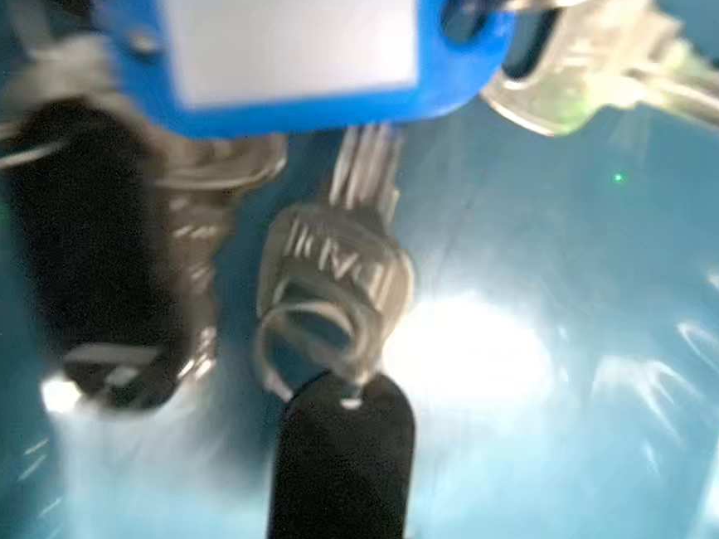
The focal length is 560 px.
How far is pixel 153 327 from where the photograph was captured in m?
0.082

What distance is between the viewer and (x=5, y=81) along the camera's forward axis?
2.72 inches

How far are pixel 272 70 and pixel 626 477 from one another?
0.343 feet

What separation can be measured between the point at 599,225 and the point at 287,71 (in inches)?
2.27

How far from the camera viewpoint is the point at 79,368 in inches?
3.28

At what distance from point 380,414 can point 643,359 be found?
0.055m

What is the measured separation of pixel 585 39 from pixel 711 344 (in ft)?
0.200

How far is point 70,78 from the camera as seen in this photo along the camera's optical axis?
0.230ft

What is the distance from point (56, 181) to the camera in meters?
0.074

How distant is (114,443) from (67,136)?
5.1cm

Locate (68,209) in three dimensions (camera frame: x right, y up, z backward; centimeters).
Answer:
(-4.1, 0.8, -7.5)

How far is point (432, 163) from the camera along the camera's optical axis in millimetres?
85

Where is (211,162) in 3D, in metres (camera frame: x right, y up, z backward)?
(-0.021, 0.014, -0.077)

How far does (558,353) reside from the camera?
0.335 feet

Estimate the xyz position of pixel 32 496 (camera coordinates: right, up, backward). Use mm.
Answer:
(-56, -36, -90)

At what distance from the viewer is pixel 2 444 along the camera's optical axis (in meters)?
0.083

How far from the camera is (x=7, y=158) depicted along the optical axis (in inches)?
2.84

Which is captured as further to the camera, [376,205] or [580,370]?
[580,370]

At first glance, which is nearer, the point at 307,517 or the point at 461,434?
the point at 307,517

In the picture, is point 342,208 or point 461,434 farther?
point 461,434

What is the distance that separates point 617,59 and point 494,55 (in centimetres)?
2.5
